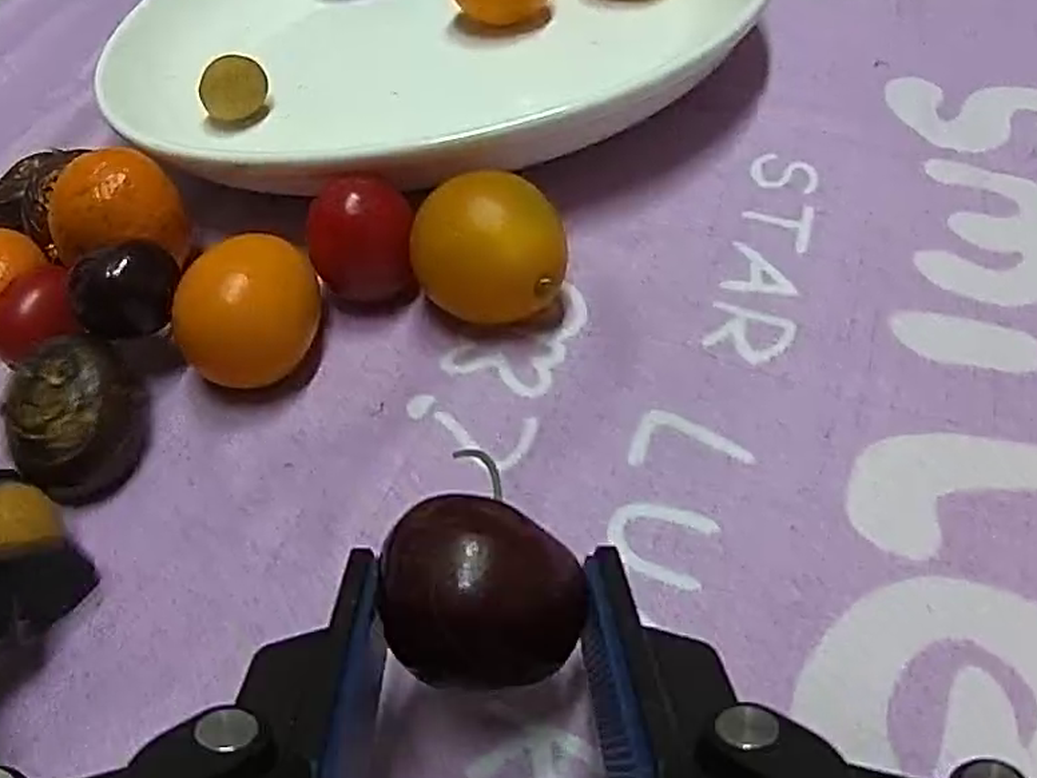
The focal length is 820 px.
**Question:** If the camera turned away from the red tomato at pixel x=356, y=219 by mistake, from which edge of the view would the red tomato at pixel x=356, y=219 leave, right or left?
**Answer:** left

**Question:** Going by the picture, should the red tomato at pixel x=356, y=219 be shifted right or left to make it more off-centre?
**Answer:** left

